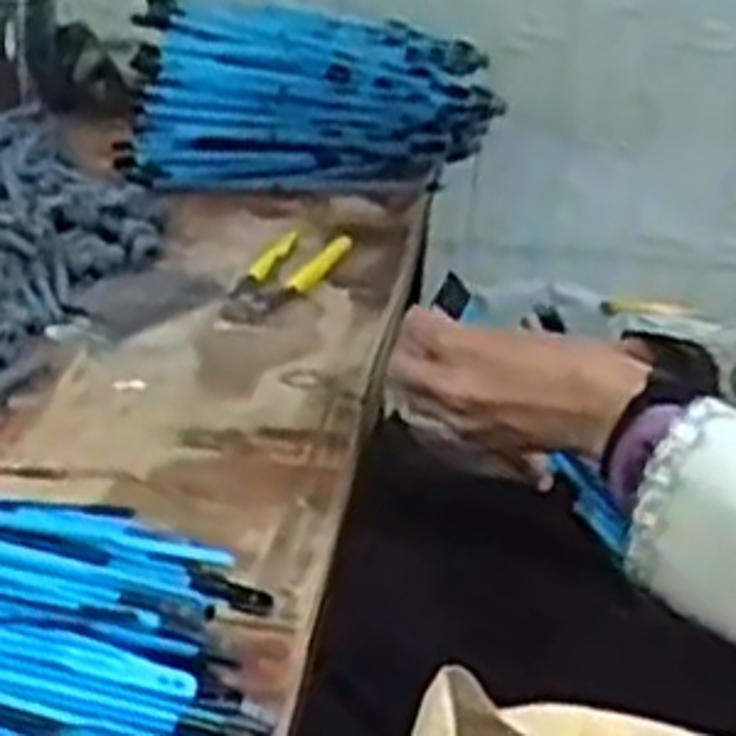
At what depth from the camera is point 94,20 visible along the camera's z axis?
5.501 ft

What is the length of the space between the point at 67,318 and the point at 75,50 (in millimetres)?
658

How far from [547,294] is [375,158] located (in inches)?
11.26

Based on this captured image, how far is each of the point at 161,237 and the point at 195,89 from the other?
0.265 meters

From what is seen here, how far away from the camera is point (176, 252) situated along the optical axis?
3.878 feet

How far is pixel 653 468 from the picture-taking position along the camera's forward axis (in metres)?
0.745

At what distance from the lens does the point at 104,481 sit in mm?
772

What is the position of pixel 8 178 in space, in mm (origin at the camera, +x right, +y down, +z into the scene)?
(-278, -147, 1179)

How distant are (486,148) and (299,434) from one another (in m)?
0.693

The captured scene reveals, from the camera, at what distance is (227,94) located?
1407mm

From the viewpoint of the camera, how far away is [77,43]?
1.603 metres

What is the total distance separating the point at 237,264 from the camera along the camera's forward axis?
3.861 ft

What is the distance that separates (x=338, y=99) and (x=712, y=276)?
433mm

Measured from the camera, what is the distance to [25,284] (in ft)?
3.416

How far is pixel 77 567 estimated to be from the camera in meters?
0.589

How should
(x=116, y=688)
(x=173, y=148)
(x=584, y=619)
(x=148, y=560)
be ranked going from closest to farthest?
1. (x=116, y=688)
2. (x=148, y=560)
3. (x=584, y=619)
4. (x=173, y=148)

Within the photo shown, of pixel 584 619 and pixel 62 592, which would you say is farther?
pixel 584 619

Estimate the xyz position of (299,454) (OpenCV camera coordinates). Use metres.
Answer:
(-0.038, 0.048, 0.853)

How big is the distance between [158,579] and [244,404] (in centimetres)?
33.1

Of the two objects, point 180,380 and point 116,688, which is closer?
point 116,688

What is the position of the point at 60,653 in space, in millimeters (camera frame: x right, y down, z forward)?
(-114, 105, 553)

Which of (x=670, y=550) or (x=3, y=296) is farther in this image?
(x=3, y=296)

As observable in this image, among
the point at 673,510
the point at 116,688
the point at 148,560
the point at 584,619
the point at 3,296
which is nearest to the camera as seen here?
the point at 116,688
